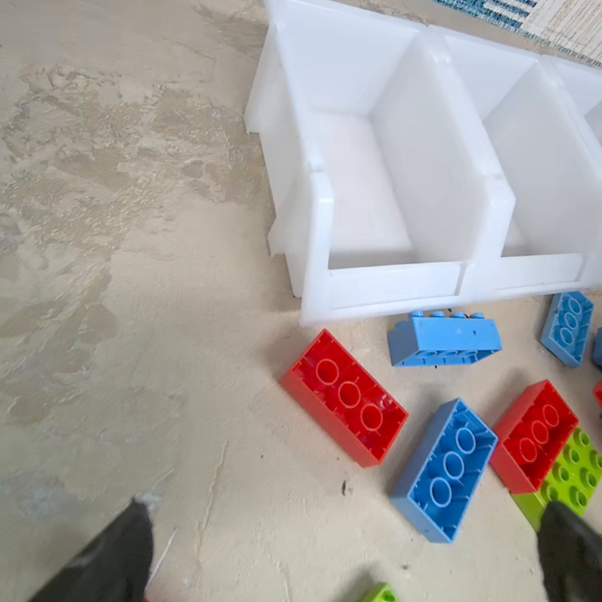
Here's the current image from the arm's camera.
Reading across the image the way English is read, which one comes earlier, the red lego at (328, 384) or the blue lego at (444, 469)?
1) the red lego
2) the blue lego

1) the red lego

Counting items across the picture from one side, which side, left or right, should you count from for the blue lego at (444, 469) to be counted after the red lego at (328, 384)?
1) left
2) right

1) left

